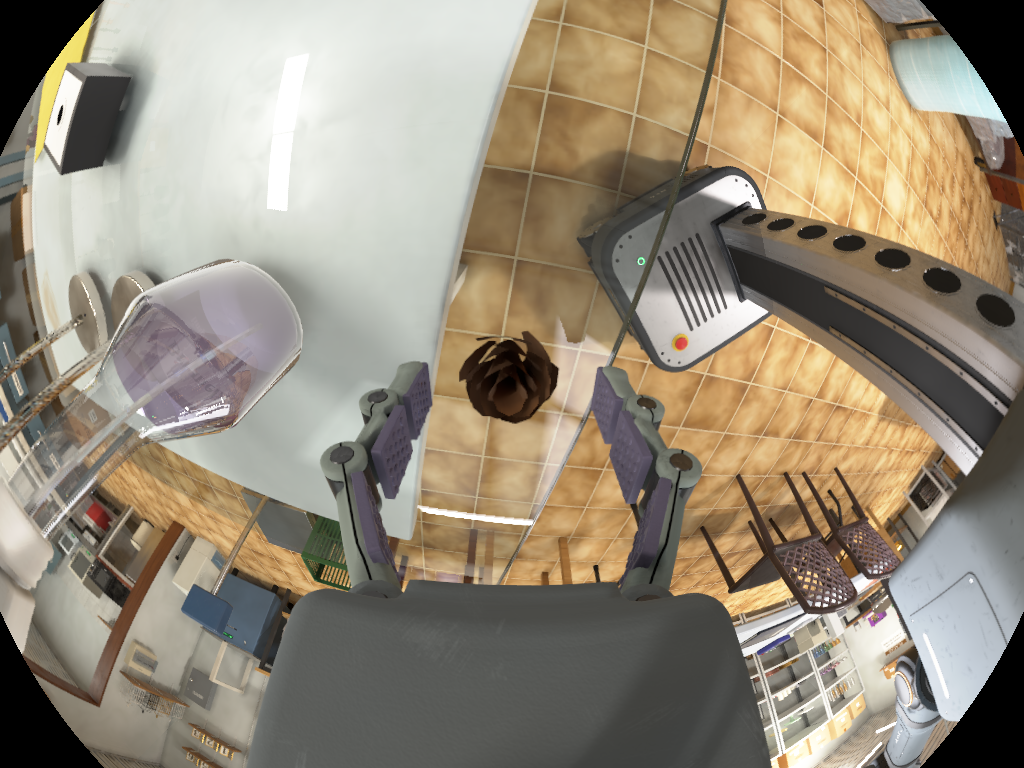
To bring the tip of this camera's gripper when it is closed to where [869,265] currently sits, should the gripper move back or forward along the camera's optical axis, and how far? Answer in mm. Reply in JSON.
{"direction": "forward", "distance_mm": 101}

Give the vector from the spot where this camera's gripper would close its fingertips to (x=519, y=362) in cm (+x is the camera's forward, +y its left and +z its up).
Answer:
(2.2, -0.4, 1.7)

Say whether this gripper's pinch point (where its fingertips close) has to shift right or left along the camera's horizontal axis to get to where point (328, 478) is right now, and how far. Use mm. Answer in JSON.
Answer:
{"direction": "left", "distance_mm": 54}

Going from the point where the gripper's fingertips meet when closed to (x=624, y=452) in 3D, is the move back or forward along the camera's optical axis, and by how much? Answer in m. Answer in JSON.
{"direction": "back", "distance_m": 0.030}

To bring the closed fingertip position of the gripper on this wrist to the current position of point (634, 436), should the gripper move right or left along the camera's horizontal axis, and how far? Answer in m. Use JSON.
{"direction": "right", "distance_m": 0.039}

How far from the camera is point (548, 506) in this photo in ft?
4.64

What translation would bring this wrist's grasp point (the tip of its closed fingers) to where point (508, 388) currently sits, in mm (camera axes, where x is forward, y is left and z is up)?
(26, 2, 5)

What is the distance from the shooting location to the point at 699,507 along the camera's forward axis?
57.75 inches

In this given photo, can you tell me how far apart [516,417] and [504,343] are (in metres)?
0.04

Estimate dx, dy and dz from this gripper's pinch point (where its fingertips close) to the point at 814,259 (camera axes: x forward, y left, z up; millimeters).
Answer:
(202, -460, 197)

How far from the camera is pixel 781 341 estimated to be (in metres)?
1.00

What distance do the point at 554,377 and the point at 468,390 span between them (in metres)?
0.04

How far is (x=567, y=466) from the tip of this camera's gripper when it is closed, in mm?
1212

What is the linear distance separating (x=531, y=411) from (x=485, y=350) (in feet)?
0.15

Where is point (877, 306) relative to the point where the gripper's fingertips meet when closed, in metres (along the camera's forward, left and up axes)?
(0.105, -0.477, 0.108)

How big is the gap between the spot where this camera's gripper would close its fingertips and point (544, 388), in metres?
0.03

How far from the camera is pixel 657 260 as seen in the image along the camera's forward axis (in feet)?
2.15

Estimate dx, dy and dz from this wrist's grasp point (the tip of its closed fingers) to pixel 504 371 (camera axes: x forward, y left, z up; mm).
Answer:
(14, 3, 13)

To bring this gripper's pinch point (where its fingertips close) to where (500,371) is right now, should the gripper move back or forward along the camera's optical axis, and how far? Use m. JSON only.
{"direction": "forward", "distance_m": 0.026}

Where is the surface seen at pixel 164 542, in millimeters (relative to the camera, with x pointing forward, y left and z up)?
(1633, 3157, -1440)
